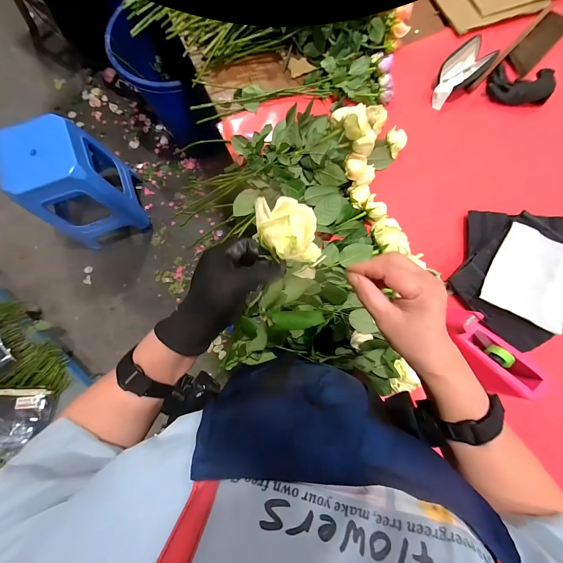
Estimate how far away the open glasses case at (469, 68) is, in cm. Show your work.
Opposite edges: (433, 109), (496, 50)
Real size ≈ 22.3 cm
Size in pixels = √((496 - 433)² + (109 - 50)²) = 86 px
Focal length ≈ 260 px
Depth = focal length · real size / size in pixels = 260 · 22.3 / 86 = 67.4 cm
